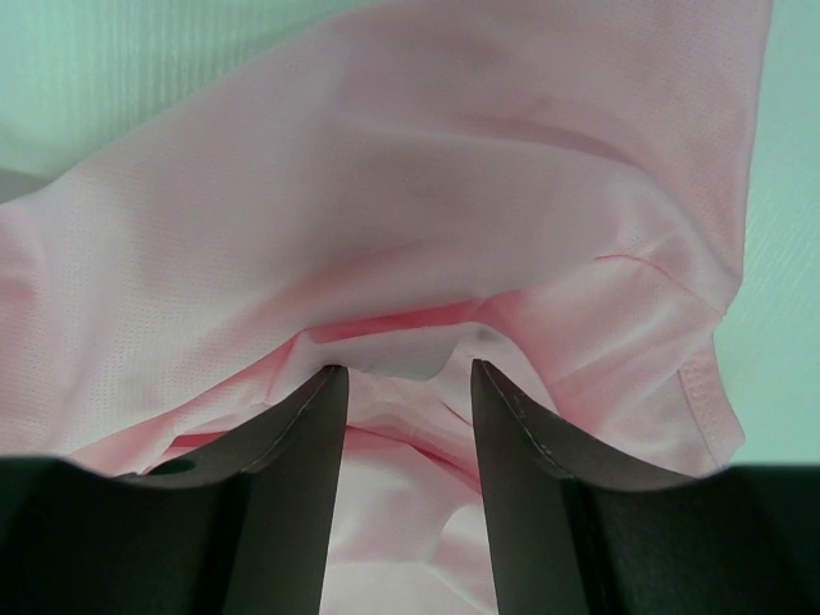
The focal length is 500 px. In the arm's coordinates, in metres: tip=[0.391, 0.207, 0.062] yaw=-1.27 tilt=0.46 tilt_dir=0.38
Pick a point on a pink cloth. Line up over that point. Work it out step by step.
Pink cloth: at (437, 185)
Spot straight below the gripper: (408, 354)
Gap right in the image ≈ 0.009 m
Gap up in the image ≈ 0.052 m
Image right, in the arm's axes = (cos(yaw), sin(yaw)) = (cos(-1.27), sin(-1.27)) = (0.296, -0.955)
Image up, in the arm's axes = (-sin(yaw), cos(yaw)) = (0.955, 0.296)
Move = gap right * image right + gap up * image up = 0.009 * (0.296, -0.955) + 0.052 * (0.955, 0.296) = (0.052, 0.007) m
Target = tip + move = (0.391, 0.207) + (0.052, 0.007) = (0.443, 0.214) m
Distance to move = sqrt(0.052^2 + 0.007^2) = 0.052 m
Already lined up (within 0.02 m)? 0.052 >= 0.02, so no
